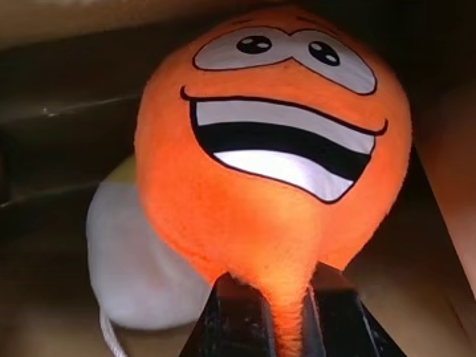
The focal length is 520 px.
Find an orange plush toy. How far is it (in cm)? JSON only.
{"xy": [273, 128], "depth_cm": 9.6}
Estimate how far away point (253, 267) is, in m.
0.086
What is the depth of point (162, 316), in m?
0.148
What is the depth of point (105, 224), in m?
0.153
